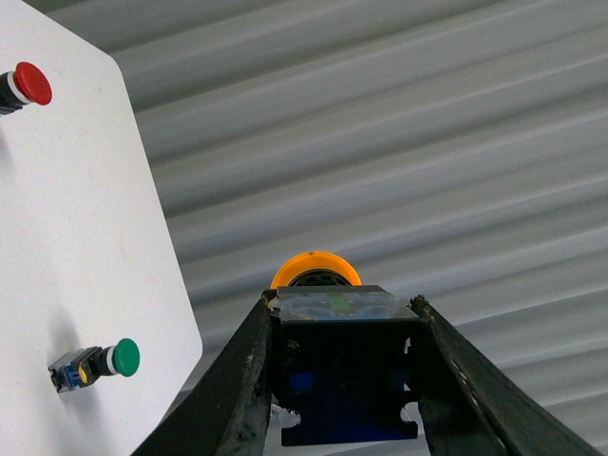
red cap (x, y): (x=28, y=85)
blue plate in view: no
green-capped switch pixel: (x=100, y=363)
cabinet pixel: not in the image
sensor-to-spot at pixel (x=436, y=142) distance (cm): 86
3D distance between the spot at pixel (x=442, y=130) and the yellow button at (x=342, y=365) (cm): 87
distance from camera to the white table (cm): 48
